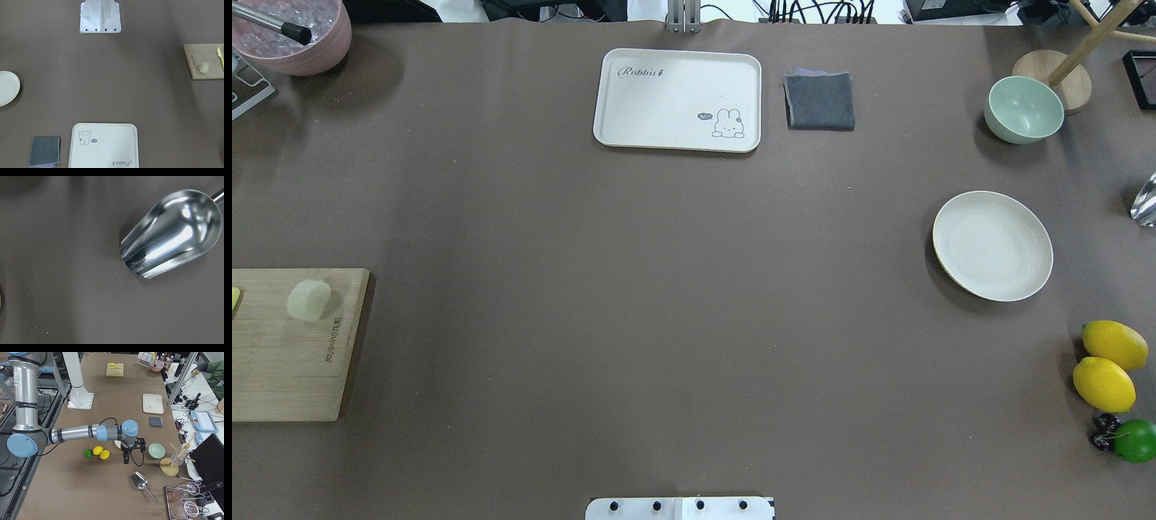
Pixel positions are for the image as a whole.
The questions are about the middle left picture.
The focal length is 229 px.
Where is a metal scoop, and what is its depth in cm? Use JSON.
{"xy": [170, 233], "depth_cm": 33.4}
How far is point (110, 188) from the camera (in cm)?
36.0
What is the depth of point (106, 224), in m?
0.36
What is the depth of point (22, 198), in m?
0.36
